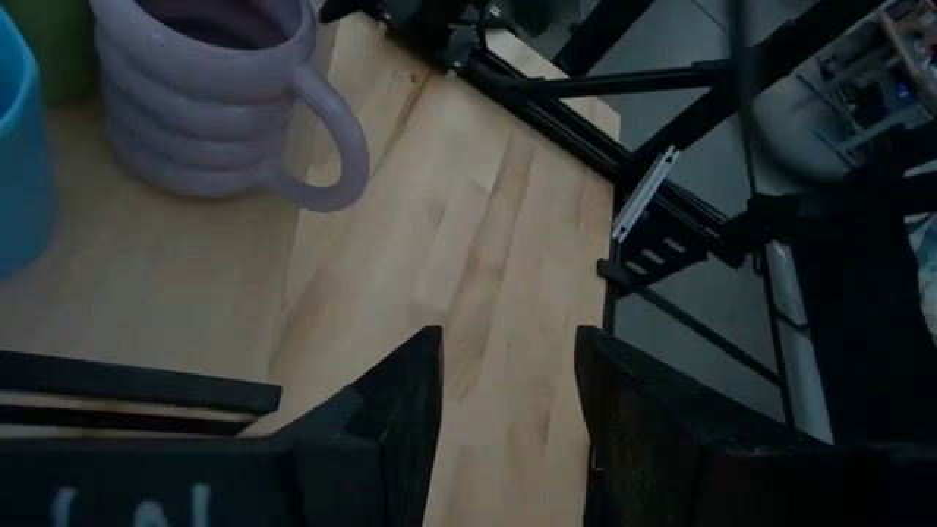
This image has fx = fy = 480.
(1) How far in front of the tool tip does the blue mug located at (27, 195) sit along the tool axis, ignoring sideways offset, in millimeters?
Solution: about 78 millimeters
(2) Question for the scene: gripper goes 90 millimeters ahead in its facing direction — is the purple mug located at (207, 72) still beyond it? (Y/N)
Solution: Y
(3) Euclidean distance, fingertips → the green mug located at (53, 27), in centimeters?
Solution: about 24.5 centimeters
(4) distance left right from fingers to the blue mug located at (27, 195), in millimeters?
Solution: 178 millimeters left
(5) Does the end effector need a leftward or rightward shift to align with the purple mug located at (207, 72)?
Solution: left
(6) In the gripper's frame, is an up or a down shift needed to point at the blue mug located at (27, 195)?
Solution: up
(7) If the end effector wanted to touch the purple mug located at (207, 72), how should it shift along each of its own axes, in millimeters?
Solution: 120 millimeters left, 65 millimeters up and 113 millimeters forward
